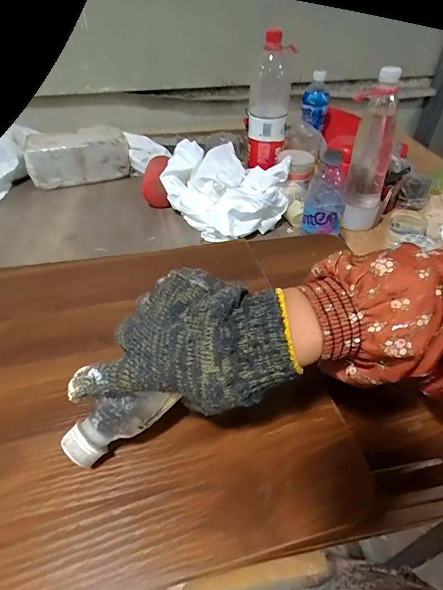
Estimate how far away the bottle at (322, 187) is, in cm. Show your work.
Edge pixels: (332, 149), (320, 234)
Physical size ≈ 14.3 cm
Size in pixels = sqrt((332 - 320)^2 + (234 - 149)^2) = 86 px
Focal length ≈ 360 px
Depth = focal length * physical size / size in pixels = 360 * 14.3 / 86 = 59.9 cm
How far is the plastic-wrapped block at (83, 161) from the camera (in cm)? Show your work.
Edge pixels: (25, 163), (128, 150)
Physical size ≈ 24.8 cm
Size in pixels = sqrt((128 - 25)^2 + (163 - 150)^2) = 104 px
Depth = focal length * physical size / size in pixels = 360 * 24.8 / 104 = 85.8 cm
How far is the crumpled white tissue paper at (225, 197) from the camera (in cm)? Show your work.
Edge pixels: (160, 178), (287, 178)
Physical size ≈ 26.8 cm
Size in pixels = 287 - 160 = 127 px
Depth = focal length * physical size / size in pixels = 360 * 26.8 / 127 = 76.0 cm
